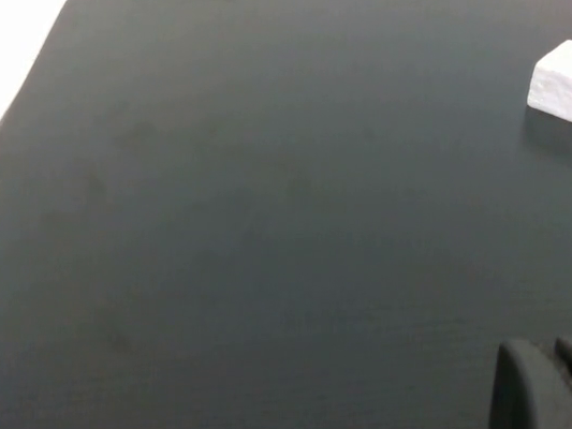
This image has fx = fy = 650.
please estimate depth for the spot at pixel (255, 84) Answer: around 0.417m
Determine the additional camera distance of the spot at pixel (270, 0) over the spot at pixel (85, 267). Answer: around 0.235m
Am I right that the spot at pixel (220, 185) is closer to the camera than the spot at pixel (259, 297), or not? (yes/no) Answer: no
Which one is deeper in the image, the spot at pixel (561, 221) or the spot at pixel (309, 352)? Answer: the spot at pixel (561, 221)
